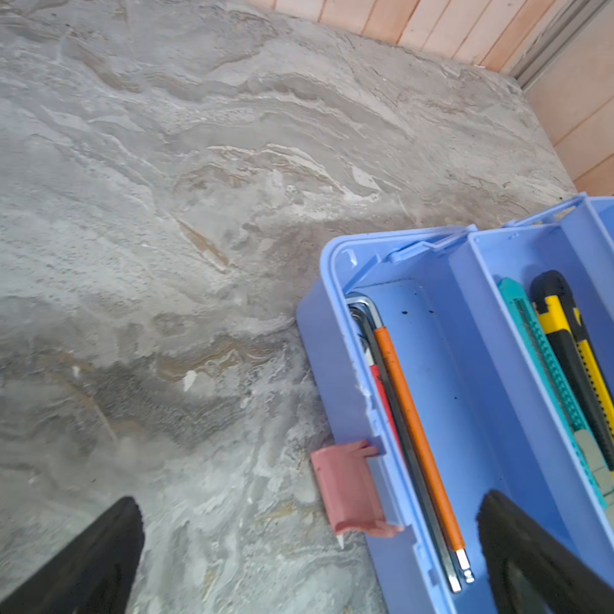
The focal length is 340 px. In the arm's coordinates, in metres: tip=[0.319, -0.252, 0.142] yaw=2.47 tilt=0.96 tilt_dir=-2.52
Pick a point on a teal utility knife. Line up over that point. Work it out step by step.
Teal utility knife: at (514, 295)
Where the gripper would land: (223, 503)
Offset right in the image: about 0.178 m
Offset up in the image: about 0.123 m
Image right, in the arm's axes = (cos(yaw), sin(yaw)) = (cos(2.47), sin(2.47)) = (-0.783, 0.622)
Image up, in the arm's axes = (-sin(yaw), cos(yaw)) = (-0.622, -0.783)
Move = offset right * image right + offset up * image up = 0.178 * (-0.783, 0.622) + 0.123 * (-0.622, -0.783) = (-0.216, 0.014) m
Target = tip + move = (0.319, -0.252) + (-0.216, 0.014) = (0.103, -0.238) m
Length of the move = sqrt((-0.216)^2 + 0.014^2) = 0.216 m
Lined up before the move (within 0.02 m)? 0.216 >= 0.02, so no
